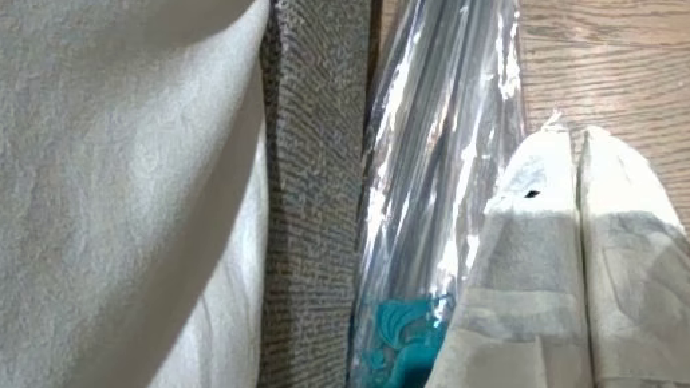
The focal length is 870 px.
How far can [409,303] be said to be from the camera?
551 mm

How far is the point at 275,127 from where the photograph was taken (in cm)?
33.0

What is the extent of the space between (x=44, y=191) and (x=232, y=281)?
99 mm

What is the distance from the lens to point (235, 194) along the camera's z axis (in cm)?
27.8

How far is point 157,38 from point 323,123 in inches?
6.90

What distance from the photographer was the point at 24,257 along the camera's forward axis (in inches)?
6.96

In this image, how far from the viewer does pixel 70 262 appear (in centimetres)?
18.9

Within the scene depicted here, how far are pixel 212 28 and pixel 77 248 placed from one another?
0.301 ft

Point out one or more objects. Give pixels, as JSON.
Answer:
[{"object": "clear plastic sleeve", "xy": [444, 67]}]

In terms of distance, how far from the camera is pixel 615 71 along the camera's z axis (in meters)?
0.619

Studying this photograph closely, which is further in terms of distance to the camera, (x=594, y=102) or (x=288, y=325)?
(x=594, y=102)

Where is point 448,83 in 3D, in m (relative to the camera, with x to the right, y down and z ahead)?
(0.076, -0.079, 0.619)

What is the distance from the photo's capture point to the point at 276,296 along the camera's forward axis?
338 mm

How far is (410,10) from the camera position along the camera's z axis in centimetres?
64.6

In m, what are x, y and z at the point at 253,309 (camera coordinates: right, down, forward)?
(-0.027, 0.037, 0.281)

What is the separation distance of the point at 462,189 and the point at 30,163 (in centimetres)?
41.8

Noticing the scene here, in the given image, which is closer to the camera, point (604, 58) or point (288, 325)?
point (288, 325)

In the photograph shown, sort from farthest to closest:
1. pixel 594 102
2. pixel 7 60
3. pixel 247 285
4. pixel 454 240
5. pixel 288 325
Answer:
pixel 594 102
pixel 454 240
pixel 288 325
pixel 247 285
pixel 7 60
